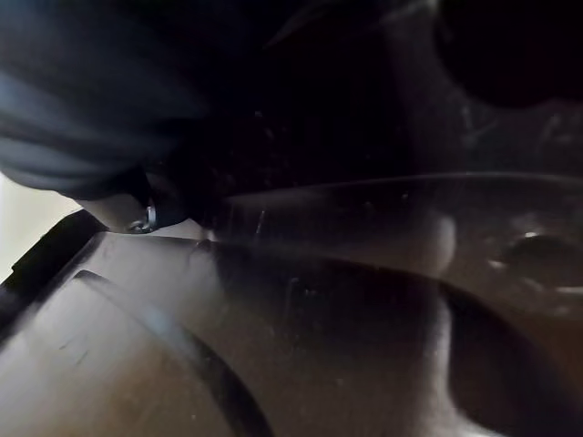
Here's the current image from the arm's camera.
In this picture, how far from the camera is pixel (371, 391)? Looks like 2.4 inches.
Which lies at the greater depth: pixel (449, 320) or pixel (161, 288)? Pixel (161, 288) is the more distant one.
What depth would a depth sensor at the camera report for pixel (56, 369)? It's roughly 5.0 inches from the lens.
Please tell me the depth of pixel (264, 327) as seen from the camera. The depth is 3.4 inches.
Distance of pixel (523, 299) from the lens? Close to 2.3 inches.
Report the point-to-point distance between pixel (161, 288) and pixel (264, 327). It comes to 2.3 inches.
